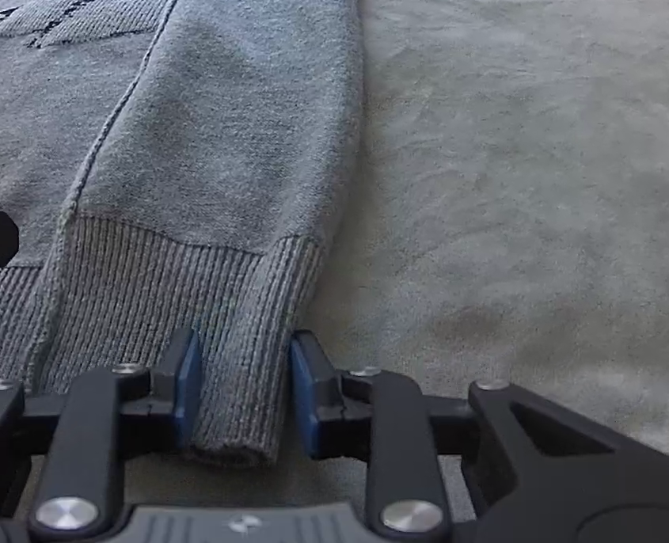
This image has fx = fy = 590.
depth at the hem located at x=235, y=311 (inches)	6.1
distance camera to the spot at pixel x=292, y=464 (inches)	5.2
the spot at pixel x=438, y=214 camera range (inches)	7.8
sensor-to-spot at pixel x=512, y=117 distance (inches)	9.0
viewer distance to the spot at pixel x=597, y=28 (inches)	10.5
